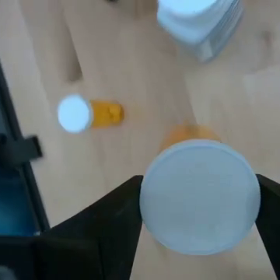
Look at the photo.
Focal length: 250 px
I need to know which of the round white cap at [199, 204] and the white bottle at [199, 22] is farther from the camera. Probably the white bottle.
Not the length, the width: how wide is the round white cap at [199, 204]? In centimeters, please. Just about 4.1 centimetres.
